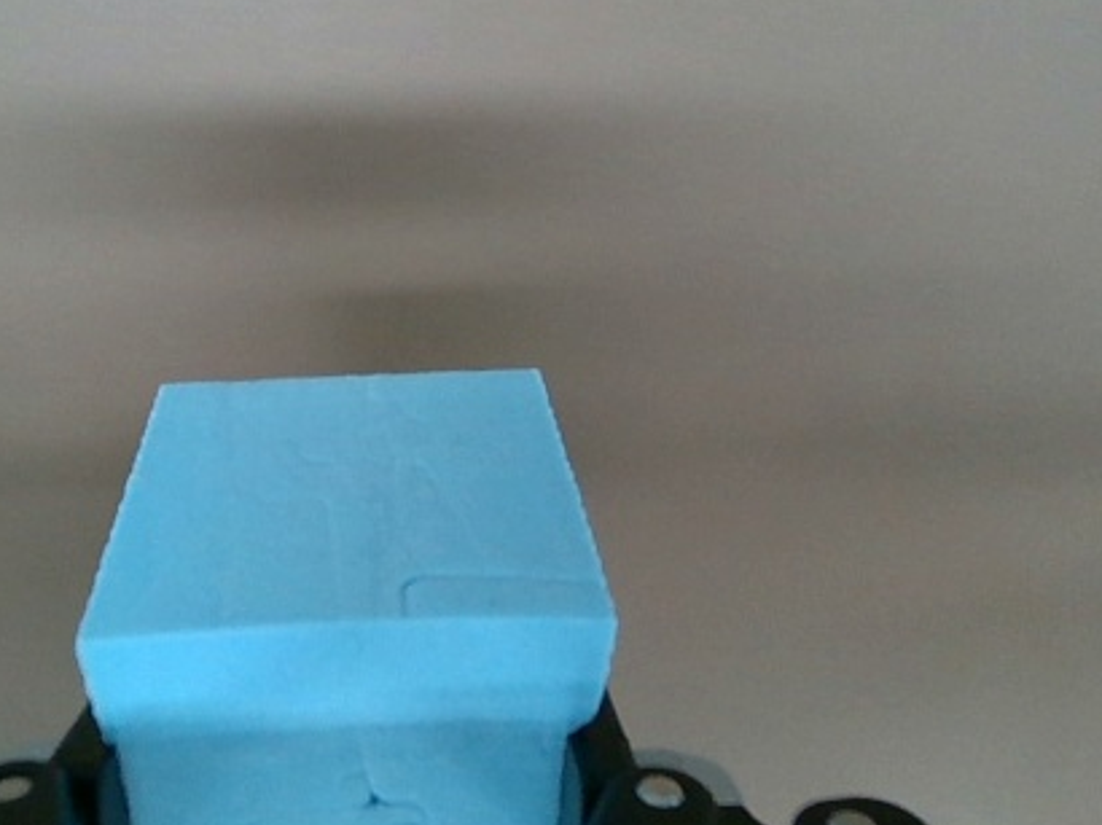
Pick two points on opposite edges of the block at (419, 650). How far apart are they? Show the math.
True size ~ 6.4 cm
Edge pixels: (79, 650), (611, 650)
Apparent size = 611 - 79 = 532 px
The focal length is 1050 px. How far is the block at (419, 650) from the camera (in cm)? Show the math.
Distance from the camera = focal length * true size / apparent size = 1050 * 6.4 / 532 = 12.6 cm
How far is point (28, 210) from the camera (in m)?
0.295
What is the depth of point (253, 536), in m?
0.140
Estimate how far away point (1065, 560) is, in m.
0.377
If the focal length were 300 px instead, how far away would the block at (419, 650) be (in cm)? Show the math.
Distance from the camera = focal length * true size / apparent size = 300 * 6.4 / 532 = 3.6 cm
